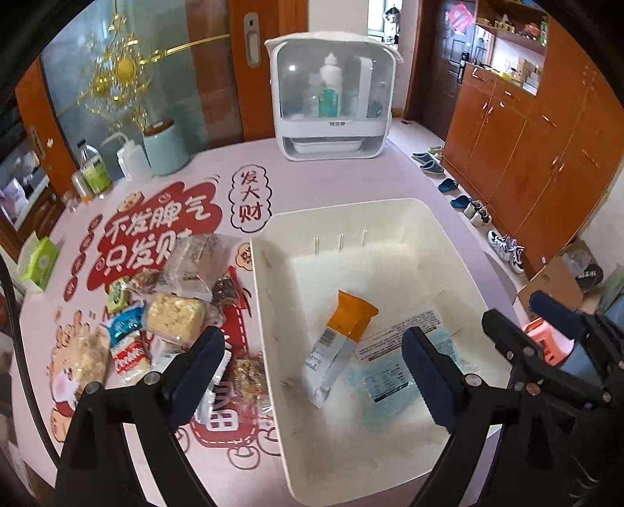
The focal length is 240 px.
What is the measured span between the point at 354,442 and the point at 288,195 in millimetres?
414

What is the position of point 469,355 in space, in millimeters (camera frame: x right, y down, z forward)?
(200, 115, 237)

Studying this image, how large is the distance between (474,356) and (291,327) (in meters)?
0.237

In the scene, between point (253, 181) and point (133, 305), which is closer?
point (133, 305)

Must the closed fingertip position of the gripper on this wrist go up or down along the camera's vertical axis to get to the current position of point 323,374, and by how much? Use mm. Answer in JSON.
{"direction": "down", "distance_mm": 81}

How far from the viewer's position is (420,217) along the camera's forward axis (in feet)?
1.040

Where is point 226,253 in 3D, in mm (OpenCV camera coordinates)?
(-134, -18, 365)

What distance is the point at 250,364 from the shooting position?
0.246 meters

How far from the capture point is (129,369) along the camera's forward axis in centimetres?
23.5

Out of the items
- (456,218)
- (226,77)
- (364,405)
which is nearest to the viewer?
(364,405)

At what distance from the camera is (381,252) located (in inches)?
14.21

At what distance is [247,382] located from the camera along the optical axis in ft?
0.754

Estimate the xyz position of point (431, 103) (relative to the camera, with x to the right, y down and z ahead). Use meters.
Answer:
(1.457, -1.947, 2.138)

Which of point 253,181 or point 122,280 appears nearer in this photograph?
point 122,280

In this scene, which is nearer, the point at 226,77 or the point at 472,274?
the point at 472,274

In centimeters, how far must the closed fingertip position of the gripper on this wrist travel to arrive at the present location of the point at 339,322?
13.2

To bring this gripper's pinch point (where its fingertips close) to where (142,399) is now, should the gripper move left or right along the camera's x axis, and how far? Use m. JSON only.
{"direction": "left", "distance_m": 0.056}

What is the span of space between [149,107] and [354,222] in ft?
2.097

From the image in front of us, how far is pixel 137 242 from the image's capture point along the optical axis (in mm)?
383

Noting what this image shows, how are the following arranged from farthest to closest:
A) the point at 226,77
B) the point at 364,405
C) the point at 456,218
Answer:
the point at 226,77
the point at 456,218
the point at 364,405

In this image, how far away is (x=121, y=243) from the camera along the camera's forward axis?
0.383 meters

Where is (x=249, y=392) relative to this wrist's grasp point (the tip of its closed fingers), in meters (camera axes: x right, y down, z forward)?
(-0.064, 0.102, 0.094)

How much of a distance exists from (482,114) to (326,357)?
1.969 meters

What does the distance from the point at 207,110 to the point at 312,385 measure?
0.694m

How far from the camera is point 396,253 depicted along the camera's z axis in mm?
359

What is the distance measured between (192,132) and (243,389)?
68.2 cm

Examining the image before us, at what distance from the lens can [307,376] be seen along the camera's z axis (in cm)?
23.9
